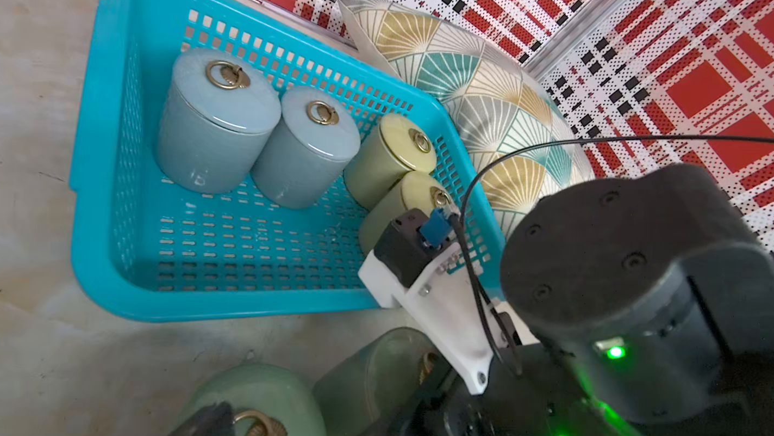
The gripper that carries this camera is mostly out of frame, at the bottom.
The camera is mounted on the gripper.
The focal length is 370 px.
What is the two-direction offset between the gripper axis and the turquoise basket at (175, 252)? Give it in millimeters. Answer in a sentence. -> The alignment correction needed for the turquoise basket at (175, 252) in the tool frame is 174 millimeters to the left and 64 millimeters down.
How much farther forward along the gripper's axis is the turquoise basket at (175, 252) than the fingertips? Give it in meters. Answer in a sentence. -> To be level with the turquoise basket at (175, 252), the gripper must still advance 0.180 meters.
